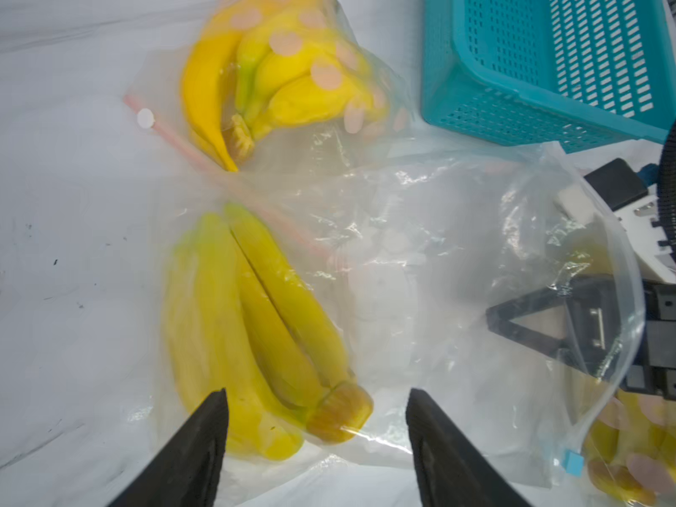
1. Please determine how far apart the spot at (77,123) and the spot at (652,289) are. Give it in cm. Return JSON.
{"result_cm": 44.5}
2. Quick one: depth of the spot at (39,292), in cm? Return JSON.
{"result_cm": 20.3}
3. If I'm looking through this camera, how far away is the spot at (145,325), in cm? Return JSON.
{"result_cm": 22.0}
